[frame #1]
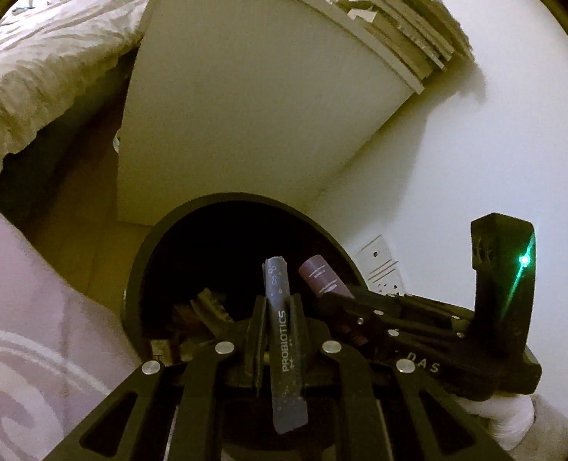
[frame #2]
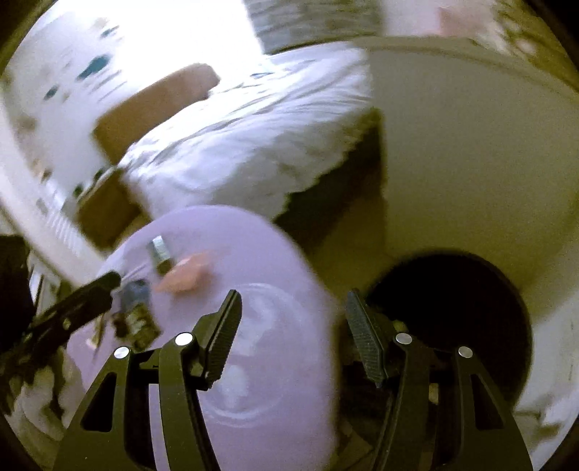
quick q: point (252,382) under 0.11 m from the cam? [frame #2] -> no
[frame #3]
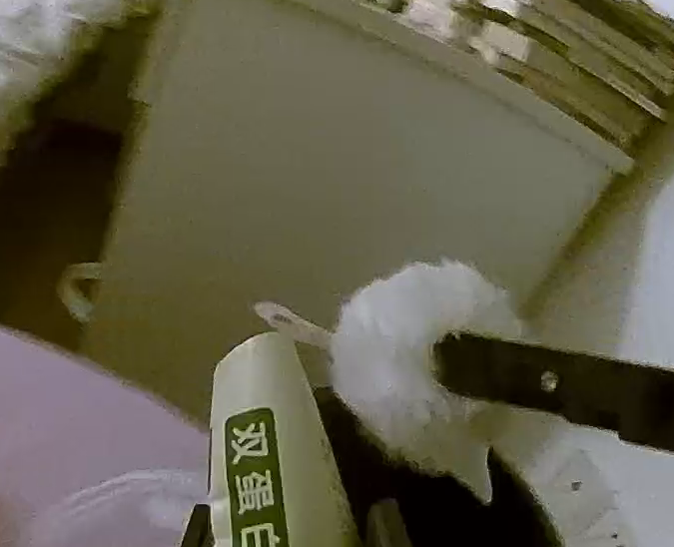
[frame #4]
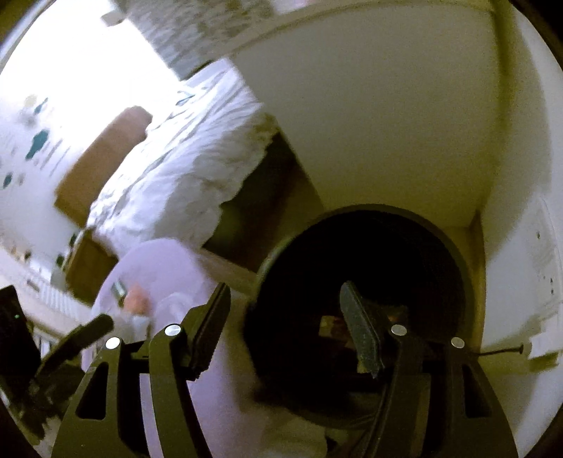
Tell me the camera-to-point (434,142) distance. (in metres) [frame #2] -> 0.392 m
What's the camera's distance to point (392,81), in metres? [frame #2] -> 0.342 m
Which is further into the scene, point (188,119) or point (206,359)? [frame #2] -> point (188,119)
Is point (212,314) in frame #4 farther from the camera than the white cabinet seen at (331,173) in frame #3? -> no
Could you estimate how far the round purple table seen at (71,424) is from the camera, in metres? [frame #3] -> 0.254 m
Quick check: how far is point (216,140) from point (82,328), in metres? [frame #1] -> 0.495 m
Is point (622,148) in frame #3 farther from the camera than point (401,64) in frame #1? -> yes
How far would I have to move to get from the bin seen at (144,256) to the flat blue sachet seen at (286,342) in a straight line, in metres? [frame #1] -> 0.134 m
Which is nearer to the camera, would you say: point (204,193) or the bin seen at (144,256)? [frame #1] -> the bin seen at (144,256)
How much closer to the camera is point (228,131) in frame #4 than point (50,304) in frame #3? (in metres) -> 0.358 m
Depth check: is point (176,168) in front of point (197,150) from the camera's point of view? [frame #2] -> yes
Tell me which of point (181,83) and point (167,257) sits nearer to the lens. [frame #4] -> point (167,257)
